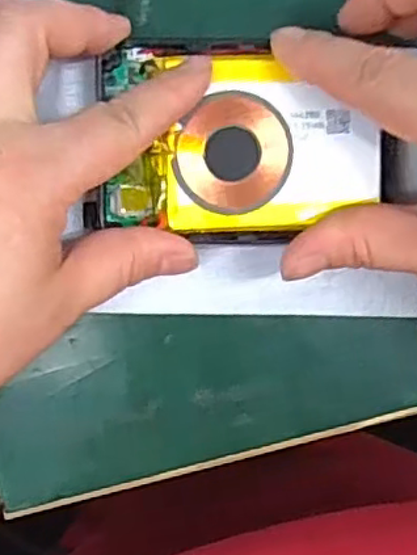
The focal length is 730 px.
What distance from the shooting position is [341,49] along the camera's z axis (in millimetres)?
234

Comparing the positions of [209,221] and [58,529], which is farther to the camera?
[58,529]

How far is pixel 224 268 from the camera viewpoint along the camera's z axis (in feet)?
0.91

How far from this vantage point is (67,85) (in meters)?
0.27

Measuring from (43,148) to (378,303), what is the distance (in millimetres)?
142

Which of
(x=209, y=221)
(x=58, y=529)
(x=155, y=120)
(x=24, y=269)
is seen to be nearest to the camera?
(x=24, y=269)

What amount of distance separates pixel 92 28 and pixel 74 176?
0.05 meters

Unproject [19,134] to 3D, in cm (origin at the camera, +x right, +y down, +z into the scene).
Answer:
(-5.6, -4.2, 21.4)

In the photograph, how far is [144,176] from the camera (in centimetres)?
26.3

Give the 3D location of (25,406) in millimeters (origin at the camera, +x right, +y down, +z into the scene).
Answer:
(-71, 50, 278)

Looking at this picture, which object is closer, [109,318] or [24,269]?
[24,269]

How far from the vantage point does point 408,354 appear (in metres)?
0.29

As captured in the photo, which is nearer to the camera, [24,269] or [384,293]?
[24,269]

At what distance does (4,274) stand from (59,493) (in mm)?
114

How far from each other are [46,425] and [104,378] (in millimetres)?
29

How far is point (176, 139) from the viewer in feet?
0.85

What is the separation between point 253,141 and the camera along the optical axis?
259 mm

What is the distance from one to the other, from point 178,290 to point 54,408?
2.61 inches

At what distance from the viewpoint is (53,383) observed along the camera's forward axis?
277mm

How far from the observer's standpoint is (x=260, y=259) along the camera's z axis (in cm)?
27.6

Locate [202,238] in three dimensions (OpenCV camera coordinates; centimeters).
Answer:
(-0.2, -1.4, 26.4)

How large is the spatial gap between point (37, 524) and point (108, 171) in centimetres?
25.0

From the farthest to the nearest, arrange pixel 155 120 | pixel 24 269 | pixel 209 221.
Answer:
pixel 209 221, pixel 155 120, pixel 24 269
